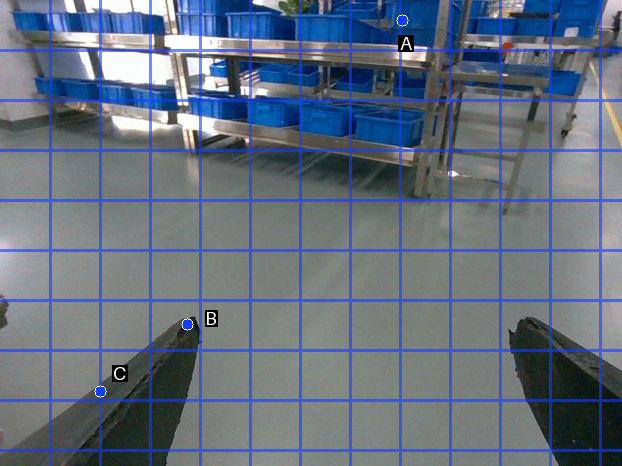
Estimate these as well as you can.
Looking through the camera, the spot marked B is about 0.1 metres away.
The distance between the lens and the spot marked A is 2.4 metres.
